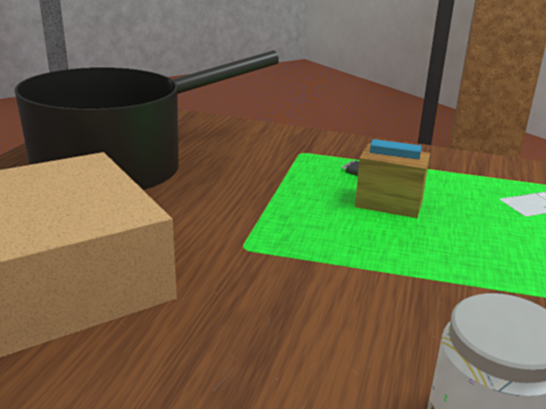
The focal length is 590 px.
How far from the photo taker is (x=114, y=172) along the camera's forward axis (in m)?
0.619

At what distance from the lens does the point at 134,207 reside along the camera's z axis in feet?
1.810

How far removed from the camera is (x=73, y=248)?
49.6 cm

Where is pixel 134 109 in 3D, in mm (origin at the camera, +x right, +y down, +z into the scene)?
(-167, -115, 732)

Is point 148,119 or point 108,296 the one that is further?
point 148,119

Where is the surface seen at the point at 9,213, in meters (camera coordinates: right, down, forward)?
(-0.227, 0.008, 0.535)

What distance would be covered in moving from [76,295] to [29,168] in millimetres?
177

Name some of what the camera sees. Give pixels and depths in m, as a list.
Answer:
- block (395, 149): 0.728 m
- card (536, 204): 0.783 m
- jar (499, 373): 0.356 m

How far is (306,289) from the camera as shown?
0.594 meters

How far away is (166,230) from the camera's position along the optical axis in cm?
53.8

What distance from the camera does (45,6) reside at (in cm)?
257.4

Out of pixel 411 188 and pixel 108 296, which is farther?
pixel 411 188

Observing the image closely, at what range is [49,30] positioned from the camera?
261.8cm

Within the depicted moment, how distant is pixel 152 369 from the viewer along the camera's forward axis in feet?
1.605

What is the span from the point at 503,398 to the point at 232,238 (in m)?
0.385

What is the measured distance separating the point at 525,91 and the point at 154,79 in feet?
5.219

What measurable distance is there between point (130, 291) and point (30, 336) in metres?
0.086
